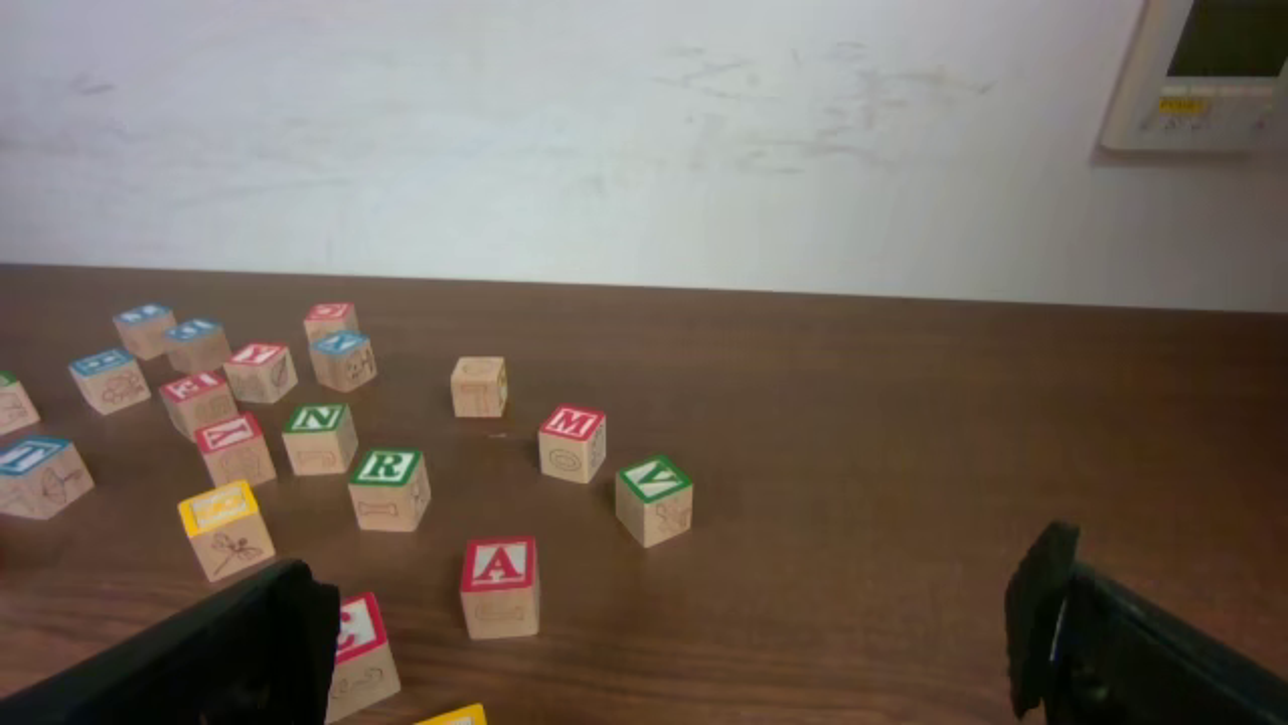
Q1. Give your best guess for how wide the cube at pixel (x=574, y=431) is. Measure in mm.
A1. Around 37 mm.

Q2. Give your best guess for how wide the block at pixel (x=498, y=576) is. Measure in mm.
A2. Around 32 mm.

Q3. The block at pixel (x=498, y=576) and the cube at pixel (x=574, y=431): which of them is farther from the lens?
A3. The cube.

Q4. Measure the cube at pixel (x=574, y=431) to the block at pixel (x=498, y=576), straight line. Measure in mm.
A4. Around 108 mm.

